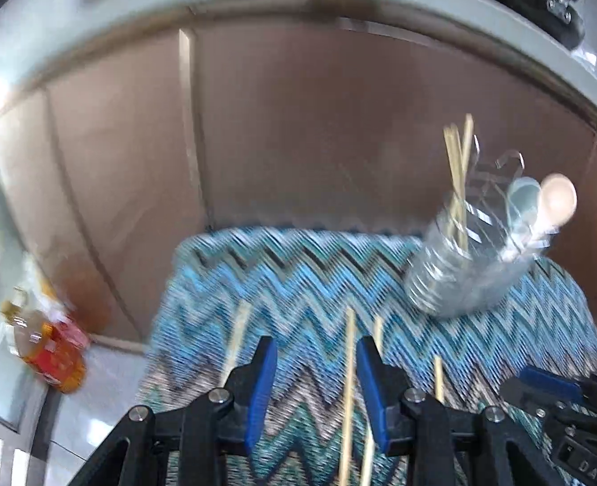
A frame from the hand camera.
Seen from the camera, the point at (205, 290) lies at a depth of 10.7 inches.
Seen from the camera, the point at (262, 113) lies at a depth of 10.9 inches.
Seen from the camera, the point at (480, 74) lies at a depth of 8.5 inches.
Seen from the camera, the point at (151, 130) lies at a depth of 11.3 inches.
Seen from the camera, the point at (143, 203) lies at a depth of 14.0 inches.
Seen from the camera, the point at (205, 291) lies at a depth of 10.6 inches.
